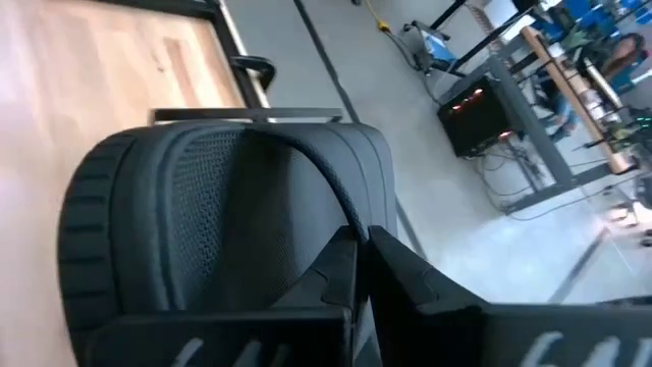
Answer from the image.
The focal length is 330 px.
- Depth estimate for the point at [504, 124], please. Give it in feet. Just the number.
= 8.1
- Judging by depth only, is the point at [291, 36] nearer to the viewer than the point at [375, 270]? (yes/no)
= No
- Estimate depth: the point at [451, 200]. Give it in feet. Just the number.
= 8.0
- Tell me the distance from the viewpoint to the point at [450, 24]. Give it in feet. Just the number.
= 11.8
- Give the depth of the point at [427, 212] relative to the camera. Give it in feet. Just the number.
= 7.2
- What is the depth value of the point at [419, 238], in feet? Just the number.
= 6.7
- Could you tell me how far apart the point at [291, 36] and the point at [450, 24] really are, in feet? Just the number.
= 7.4
- How much is the distance from the point at [427, 212] to the point at [451, 200], in feet? Just the number.
= 1.2
